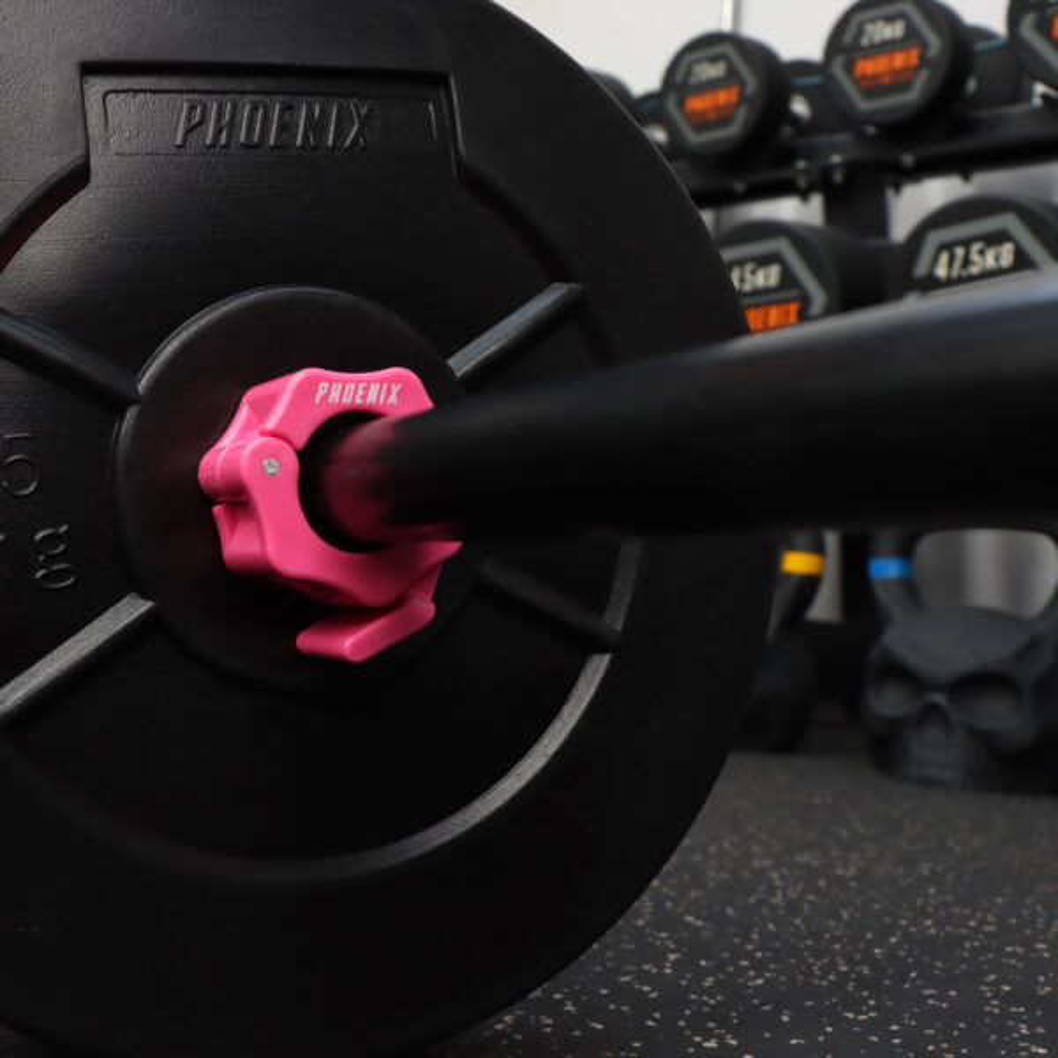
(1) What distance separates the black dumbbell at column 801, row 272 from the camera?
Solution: 2.29 metres
